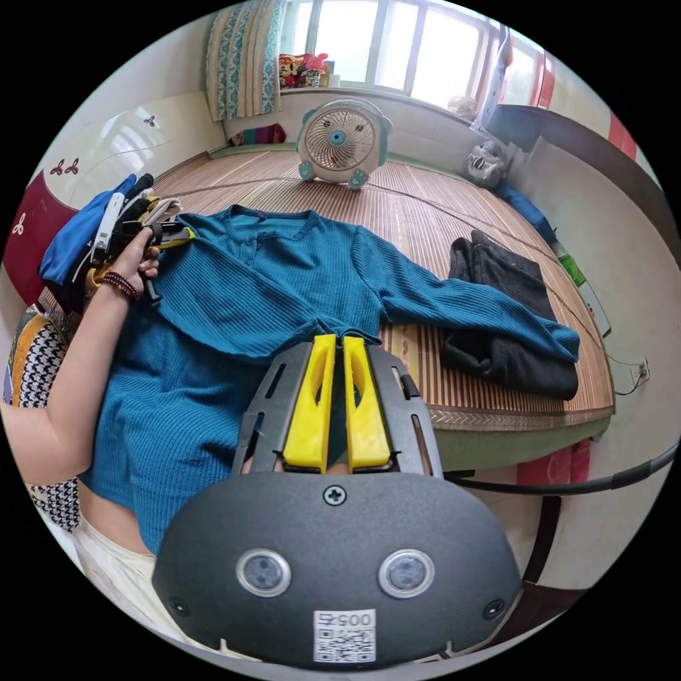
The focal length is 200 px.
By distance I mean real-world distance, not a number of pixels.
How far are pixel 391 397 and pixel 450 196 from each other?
2.888ft

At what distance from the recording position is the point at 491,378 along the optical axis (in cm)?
20.6

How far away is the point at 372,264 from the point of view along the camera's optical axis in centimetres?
31.4

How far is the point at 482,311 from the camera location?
231mm

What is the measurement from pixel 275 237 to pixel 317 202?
20.9 cm

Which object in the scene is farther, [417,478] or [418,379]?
[418,379]

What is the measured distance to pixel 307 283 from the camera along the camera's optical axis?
0.284 meters

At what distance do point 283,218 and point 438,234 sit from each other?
35.2 centimetres

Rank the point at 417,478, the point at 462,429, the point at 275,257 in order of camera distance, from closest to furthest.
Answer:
1. the point at 417,478
2. the point at 462,429
3. the point at 275,257

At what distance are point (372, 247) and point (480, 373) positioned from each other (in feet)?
0.879

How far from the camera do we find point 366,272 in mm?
295

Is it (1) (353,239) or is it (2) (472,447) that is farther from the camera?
(1) (353,239)

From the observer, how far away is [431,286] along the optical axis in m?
0.300

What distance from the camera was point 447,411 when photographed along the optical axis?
0.218 meters

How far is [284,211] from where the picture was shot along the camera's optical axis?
38.7cm

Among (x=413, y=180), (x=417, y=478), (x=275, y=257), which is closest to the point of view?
(x=417, y=478)

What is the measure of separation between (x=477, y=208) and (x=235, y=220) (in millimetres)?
835

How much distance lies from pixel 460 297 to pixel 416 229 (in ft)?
0.790

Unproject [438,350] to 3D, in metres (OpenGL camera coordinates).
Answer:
(0.131, -0.008, -0.256)

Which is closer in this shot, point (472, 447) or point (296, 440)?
point (296, 440)

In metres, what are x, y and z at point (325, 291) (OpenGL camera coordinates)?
(-0.026, 0.076, -0.278)

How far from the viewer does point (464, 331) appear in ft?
0.767

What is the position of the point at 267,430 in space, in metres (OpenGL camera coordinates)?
(-0.028, -0.031, -0.066)
